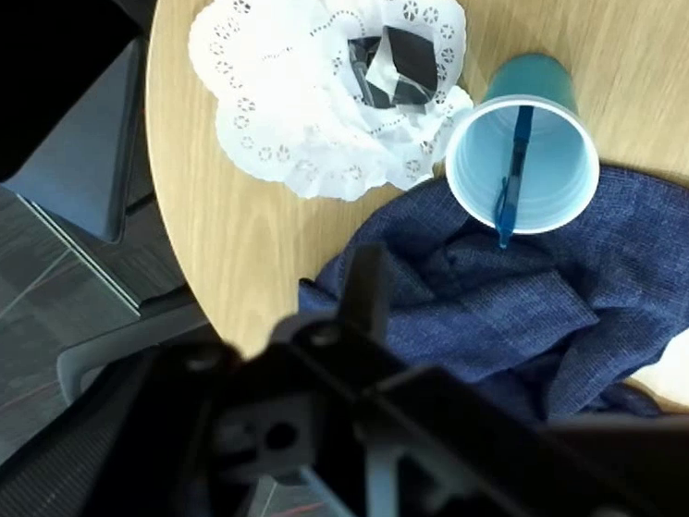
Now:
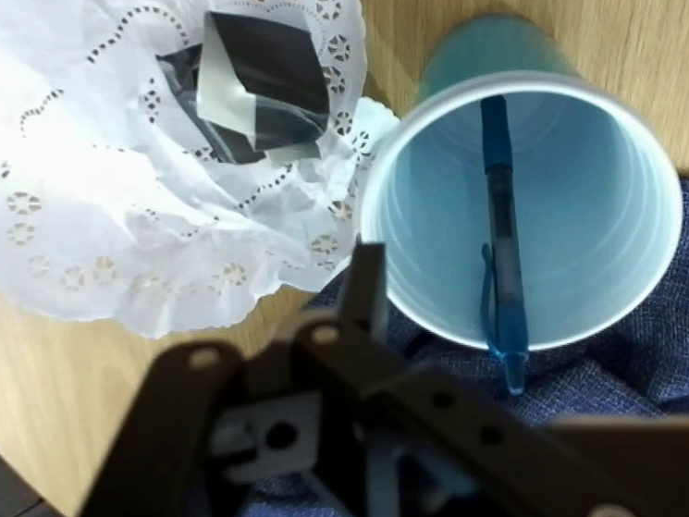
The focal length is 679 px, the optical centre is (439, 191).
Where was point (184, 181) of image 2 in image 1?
[343, 111]
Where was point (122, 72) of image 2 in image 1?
[325, 44]
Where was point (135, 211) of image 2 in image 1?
[308, 123]
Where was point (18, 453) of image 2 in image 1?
[186, 258]
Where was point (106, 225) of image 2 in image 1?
[290, 127]
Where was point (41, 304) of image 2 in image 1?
[245, 164]
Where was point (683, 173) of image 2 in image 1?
[633, 167]
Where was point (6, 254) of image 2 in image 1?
[232, 132]
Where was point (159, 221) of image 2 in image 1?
[320, 132]
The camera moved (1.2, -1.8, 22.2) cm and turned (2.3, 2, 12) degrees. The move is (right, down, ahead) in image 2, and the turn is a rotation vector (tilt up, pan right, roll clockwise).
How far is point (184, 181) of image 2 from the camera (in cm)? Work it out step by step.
Same point in image 1: (343, 111)
Lens distortion: small
Without the rotation = (343, 111) rotated by (-2.3, -2, -12) degrees = (307, 162)
Shift in x = 307 - 184 = 123 px
Pixels from centre = 307 - 439 = -132 px
Depth = (focal length * move right - pixels from centre * move ahead) / shift = (679 * 1.2 - (-132) * 22.2) / 123 = (814.8 - (-2930.4)) / 123 = 3745.2 / 123 = 30.4 cm
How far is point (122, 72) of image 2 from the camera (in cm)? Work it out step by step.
Same point in image 1: (325, 44)
Lens distortion: small
Without the rotation = (325, 44) rotated by (-2.3, -2, -12) degrees = (276, 100)
Shift in x = 276 - 122 = 154 px
Pixels from centre = 276 - 439 = -163 px
Depth = (focal length * move right - pixels from centre * move ahead) / shift = (679 * 1.2 - (-163) * 22.2) / 154 = (814.8 - (-3618.6)) / 154 = 4433.4 / 154 = 28.8 cm
